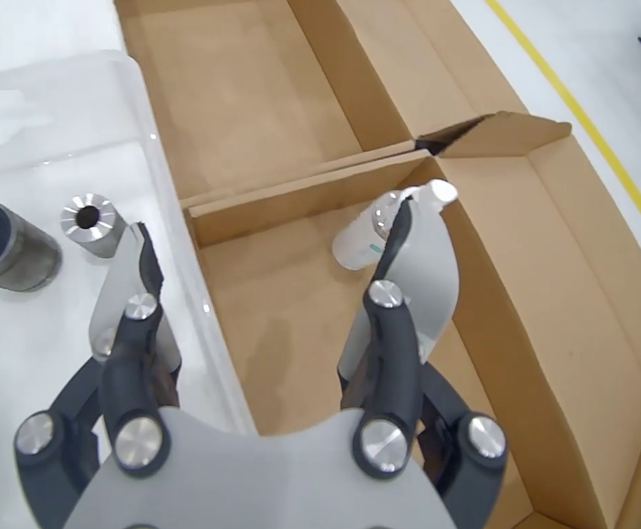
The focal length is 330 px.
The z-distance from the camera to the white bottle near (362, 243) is 26 cm.
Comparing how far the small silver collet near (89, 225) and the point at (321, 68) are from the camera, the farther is the point at (321, 68).
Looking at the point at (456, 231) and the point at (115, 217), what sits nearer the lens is the point at (115, 217).
